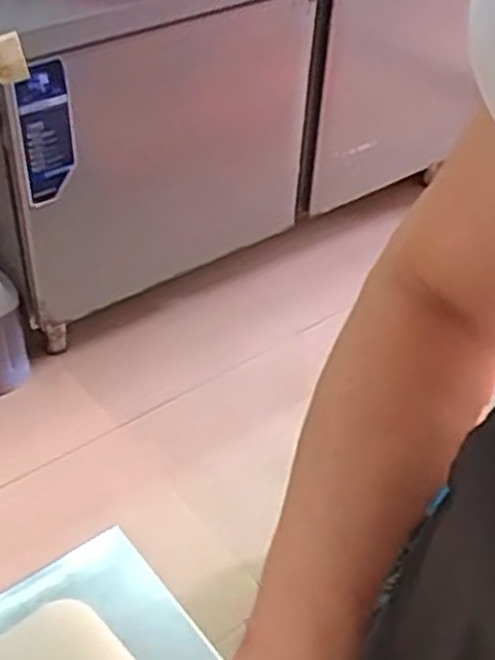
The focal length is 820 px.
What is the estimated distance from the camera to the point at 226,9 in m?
1.440

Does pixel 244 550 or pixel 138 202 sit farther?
pixel 138 202

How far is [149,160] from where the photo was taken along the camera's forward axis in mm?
1637

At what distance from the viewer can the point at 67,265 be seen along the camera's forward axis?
160.9 centimetres

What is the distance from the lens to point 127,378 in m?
1.742

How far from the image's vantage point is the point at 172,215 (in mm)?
1768

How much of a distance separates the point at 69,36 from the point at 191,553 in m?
0.910

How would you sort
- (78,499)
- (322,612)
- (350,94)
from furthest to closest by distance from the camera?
(350,94)
(78,499)
(322,612)

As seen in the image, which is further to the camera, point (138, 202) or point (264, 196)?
point (264, 196)

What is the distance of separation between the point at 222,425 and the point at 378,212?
28.50 inches

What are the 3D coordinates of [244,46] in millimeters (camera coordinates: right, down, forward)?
(-6, -537, 1565)

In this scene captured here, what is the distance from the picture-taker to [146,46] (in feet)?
4.581

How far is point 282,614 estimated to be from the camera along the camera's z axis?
32.0 cm

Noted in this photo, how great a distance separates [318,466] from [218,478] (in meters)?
1.328

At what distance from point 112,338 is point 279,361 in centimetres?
37.3

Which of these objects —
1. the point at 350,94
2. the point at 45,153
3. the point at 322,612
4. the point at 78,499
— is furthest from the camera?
the point at 350,94

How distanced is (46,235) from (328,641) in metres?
1.321

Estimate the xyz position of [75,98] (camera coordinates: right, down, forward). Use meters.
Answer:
(-0.290, -0.391, 1.376)

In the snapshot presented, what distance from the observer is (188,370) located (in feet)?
5.853

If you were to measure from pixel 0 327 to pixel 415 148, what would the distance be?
1.083 m

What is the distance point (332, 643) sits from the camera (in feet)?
0.995

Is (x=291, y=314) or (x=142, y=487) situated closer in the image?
(x=142, y=487)

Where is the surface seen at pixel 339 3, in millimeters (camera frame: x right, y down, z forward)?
(175, -627, 1596)
